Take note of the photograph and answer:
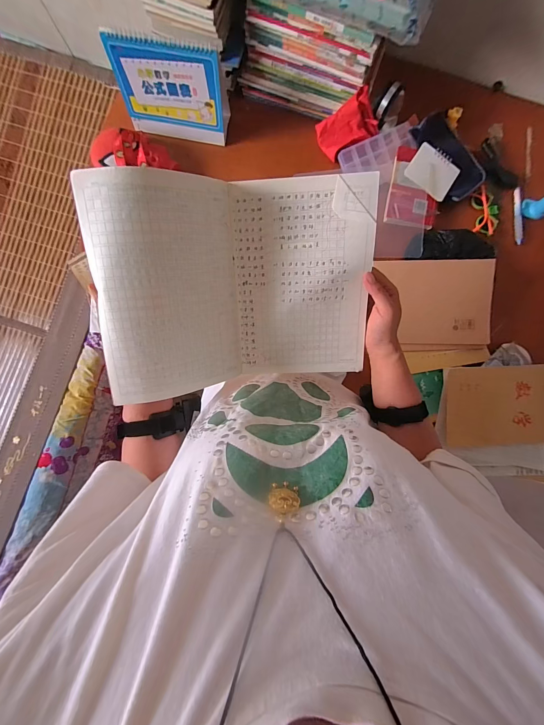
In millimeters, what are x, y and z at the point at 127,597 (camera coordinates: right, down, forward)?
(-88, 143, 181)

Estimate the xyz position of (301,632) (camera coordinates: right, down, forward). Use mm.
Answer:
(16, 147, 162)

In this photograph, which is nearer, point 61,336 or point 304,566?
point 304,566

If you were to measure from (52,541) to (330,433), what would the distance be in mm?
247

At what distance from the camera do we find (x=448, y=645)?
0.524 ft

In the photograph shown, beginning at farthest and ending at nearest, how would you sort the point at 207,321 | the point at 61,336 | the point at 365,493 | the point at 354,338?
1. the point at 61,336
2. the point at 354,338
3. the point at 207,321
4. the point at 365,493

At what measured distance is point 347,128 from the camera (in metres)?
0.65

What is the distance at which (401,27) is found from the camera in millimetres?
483

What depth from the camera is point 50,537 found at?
243 millimetres

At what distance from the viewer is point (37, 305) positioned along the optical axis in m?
0.97

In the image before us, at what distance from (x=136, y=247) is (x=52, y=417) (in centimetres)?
83.1

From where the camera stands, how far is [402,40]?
49.8cm

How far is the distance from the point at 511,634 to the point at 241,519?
168 millimetres

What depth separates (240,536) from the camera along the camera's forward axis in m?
0.21

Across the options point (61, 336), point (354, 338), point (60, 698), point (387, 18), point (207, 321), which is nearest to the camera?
point (60, 698)

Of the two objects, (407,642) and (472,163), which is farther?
(472,163)

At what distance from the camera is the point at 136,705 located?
139 millimetres

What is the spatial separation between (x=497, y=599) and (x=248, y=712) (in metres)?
0.15

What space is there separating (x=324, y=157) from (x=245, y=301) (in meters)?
0.48

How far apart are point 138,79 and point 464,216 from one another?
2.391ft

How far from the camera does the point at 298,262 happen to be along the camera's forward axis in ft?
1.29

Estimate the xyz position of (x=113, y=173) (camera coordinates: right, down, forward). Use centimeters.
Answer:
(-16.0, -19.1, 30.0)
